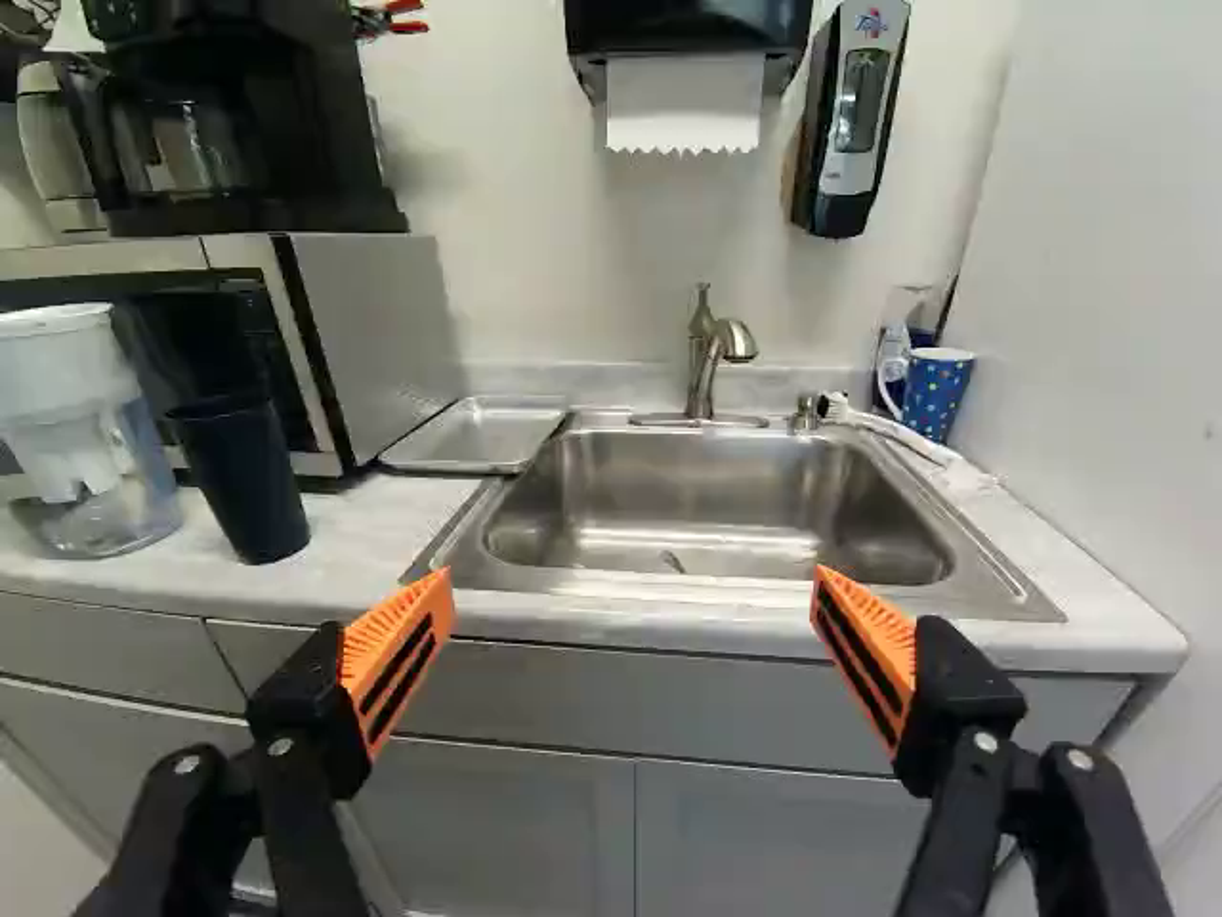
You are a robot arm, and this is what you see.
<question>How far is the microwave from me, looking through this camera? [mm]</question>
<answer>555</answer>
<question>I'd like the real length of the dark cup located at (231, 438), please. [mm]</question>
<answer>180</answer>
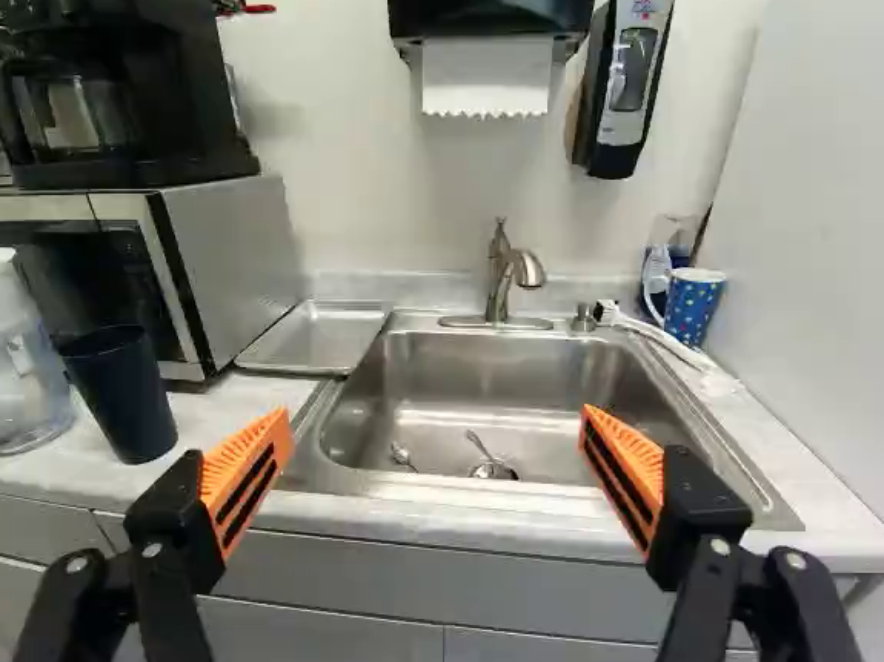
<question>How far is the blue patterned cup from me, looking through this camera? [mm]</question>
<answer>668</answer>
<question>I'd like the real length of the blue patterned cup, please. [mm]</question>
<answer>135</answer>
